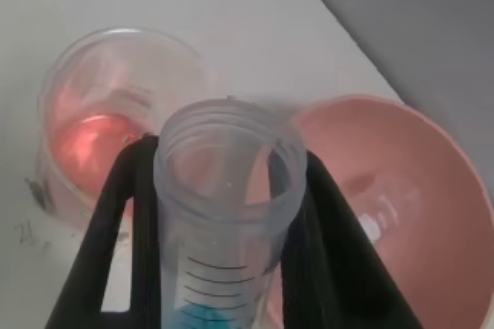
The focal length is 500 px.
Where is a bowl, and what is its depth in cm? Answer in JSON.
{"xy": [367, 134], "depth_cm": 29.3}
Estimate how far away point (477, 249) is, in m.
0.281
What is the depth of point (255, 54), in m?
0.344
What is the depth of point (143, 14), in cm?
32.8
